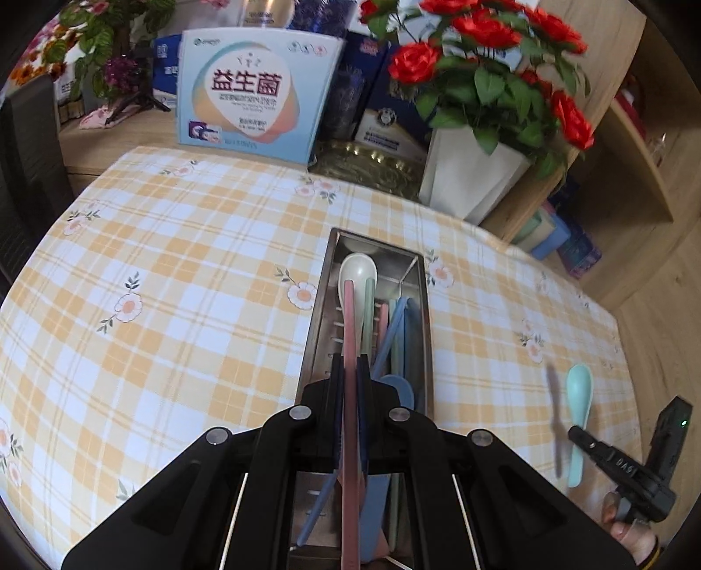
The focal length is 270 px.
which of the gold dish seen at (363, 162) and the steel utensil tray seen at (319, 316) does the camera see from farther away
the gold dish
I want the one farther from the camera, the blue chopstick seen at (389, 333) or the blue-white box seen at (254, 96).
the blue-white box
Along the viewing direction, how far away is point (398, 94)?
about 45.9 centimetres
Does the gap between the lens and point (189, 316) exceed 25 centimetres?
nope
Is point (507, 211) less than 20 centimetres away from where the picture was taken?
nope
